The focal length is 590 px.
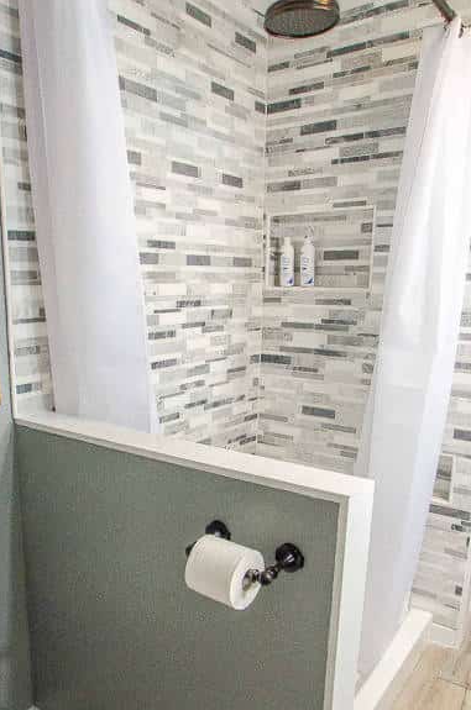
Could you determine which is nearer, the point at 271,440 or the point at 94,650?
the point at 94,650

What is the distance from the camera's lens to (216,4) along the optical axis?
219 cm

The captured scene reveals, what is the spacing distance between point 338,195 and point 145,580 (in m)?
1.65

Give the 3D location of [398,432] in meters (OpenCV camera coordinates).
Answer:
(0.52, 0.26, 1.96)

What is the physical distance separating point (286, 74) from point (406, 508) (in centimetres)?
171

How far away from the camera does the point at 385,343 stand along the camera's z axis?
1.98 metres

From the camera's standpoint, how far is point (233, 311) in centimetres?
239

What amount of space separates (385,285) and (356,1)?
3.44ft

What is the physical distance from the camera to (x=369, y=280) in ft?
7.61

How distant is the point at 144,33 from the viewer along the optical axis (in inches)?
74.8

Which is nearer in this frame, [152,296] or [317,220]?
[152,296]

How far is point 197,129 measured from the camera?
2130 mm

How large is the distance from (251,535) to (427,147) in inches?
52.5

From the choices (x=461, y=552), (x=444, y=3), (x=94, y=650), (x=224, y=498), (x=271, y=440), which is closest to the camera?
(x=224, y=498)

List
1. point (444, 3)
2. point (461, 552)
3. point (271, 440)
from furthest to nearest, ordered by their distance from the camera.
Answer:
1. point (271, 440)
2. point (461, 552)
3. point (444, 3)

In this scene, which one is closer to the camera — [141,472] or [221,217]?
[141,472]

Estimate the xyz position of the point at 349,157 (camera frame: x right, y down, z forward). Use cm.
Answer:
(41, -72, 234)

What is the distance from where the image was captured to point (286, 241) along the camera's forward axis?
2.46 meters

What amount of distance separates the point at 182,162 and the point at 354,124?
0.69 meters

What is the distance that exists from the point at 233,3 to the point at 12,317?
1487mm

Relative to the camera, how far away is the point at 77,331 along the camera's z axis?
1527 millimetres

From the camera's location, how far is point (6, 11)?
4.88 ft

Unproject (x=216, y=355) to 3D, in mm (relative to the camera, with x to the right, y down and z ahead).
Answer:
(-80, 8, 2324)
